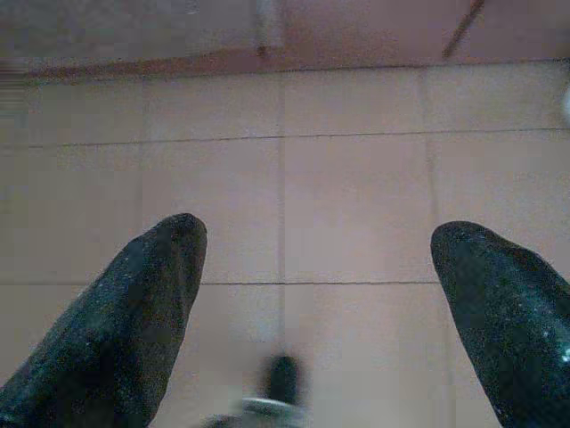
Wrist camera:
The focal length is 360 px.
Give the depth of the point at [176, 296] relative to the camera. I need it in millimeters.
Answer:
78 millimeters
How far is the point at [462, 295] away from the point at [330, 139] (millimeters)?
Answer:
669 millimeters
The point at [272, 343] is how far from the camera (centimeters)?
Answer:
65 centimeters
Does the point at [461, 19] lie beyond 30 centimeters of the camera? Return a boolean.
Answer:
True
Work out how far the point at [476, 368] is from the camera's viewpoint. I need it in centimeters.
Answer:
8 centimeters
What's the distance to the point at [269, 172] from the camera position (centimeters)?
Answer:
72 centimeters
